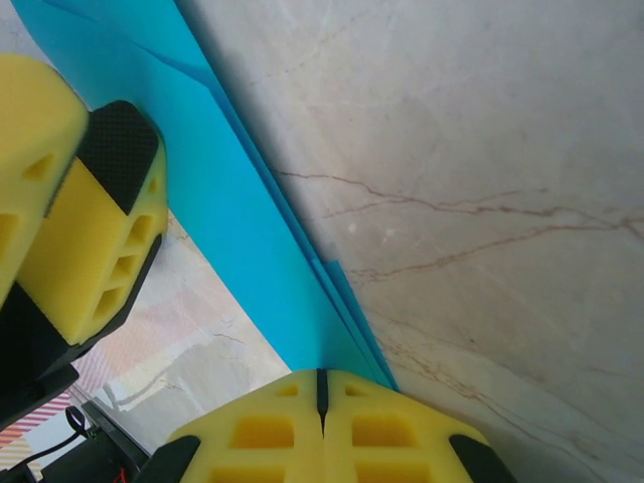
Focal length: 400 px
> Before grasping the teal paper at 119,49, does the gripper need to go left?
yes
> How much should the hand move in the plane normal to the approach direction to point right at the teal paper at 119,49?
left by 49 mm, up by 73 mm
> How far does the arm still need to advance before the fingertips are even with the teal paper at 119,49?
36 mm
